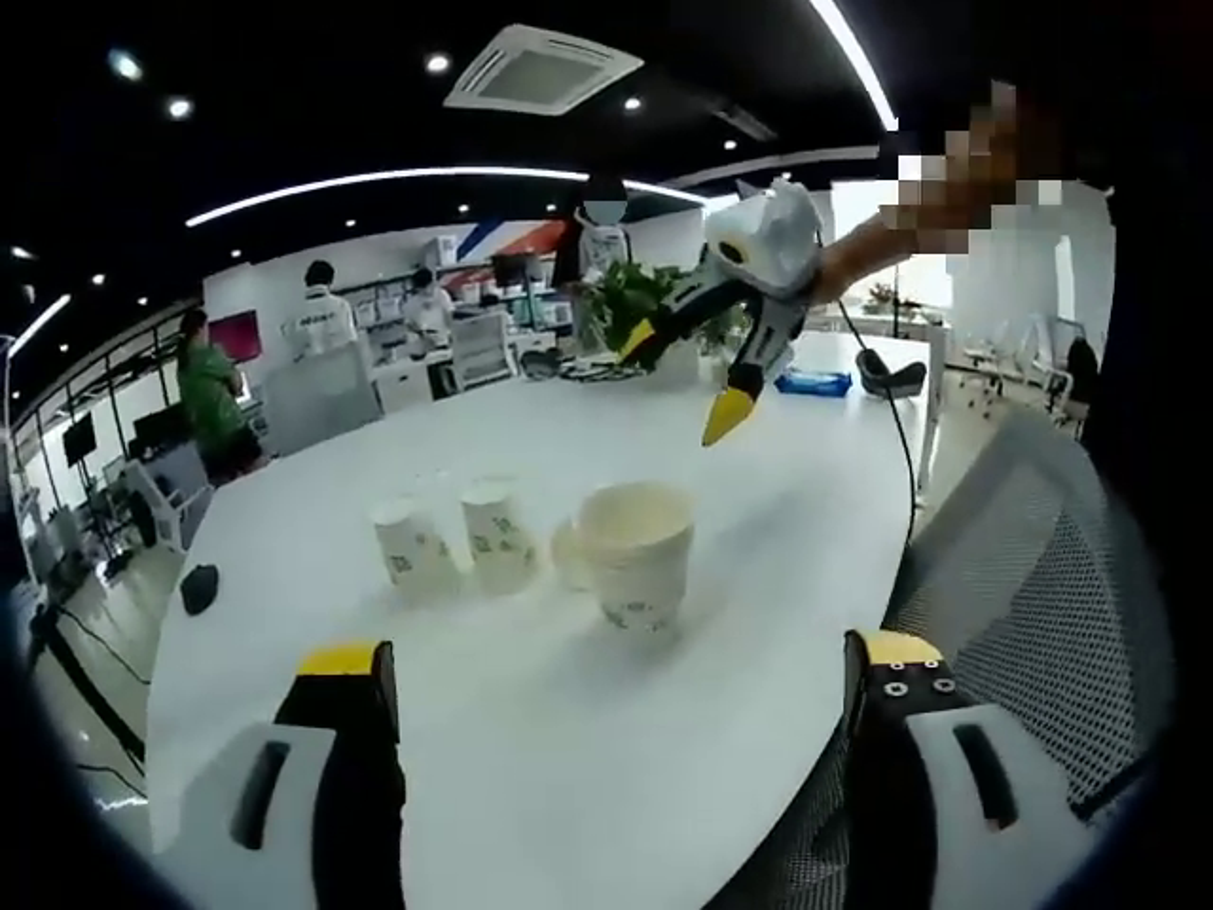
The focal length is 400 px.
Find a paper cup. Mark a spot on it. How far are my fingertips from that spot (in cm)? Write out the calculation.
Where the fingertips would meet: pixel (609, 613), depth ≈ 12.4 cm
Paper cup: pixel (633, 526), depth ≈ 26.9 cm
Ahead = object depth − fingertip depth = 26.9 − 12.4 = 14.5 cm
Right of the fingertips ≈ 1.4 cm
Down from the fingertips ≈ -0.4 cm
Total distance = √(ahead² + right² + down²) = √(14.5² + 1.4² + (-0.4)²) = 14.6 cm
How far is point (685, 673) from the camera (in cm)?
23.3
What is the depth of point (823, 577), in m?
0.29
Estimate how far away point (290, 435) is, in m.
1.16
